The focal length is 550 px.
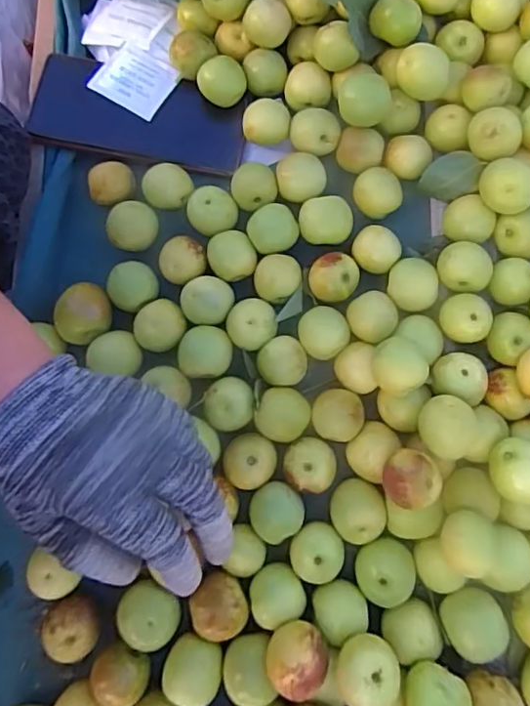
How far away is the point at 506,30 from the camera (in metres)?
0.375

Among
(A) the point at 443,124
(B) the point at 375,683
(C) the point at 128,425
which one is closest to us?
(C) the point at 128,425

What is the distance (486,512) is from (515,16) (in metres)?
0.348

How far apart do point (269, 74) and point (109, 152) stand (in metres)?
0.137

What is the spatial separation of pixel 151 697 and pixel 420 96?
427mm

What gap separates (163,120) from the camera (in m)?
0.408

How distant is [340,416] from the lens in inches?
14.75

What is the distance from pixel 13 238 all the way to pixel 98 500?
8.20 inches

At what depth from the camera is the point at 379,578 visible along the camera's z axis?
1.215ft

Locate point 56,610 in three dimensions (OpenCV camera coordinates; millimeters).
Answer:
(-126, 151, 384)

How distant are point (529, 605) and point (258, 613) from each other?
0.534ft

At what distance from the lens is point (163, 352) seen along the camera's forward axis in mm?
398

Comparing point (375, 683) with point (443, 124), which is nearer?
point (375, 683)

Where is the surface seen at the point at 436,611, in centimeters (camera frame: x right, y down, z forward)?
(10.8, 15.4, 37.6)

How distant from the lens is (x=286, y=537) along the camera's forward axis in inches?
14.99

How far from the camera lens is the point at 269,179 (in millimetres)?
386

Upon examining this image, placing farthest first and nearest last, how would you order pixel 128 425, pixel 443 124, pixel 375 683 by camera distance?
pixel 443 124 → pixel 375 683 → pixel 128 425

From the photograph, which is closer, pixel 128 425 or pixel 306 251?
pixel 128 425

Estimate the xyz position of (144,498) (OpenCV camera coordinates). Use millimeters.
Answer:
(-55, 64, 283)

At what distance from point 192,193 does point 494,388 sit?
9.80 inches

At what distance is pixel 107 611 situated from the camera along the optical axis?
15.13 inches

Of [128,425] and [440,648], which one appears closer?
[128,425]

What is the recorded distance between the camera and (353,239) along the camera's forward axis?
1.265 ft
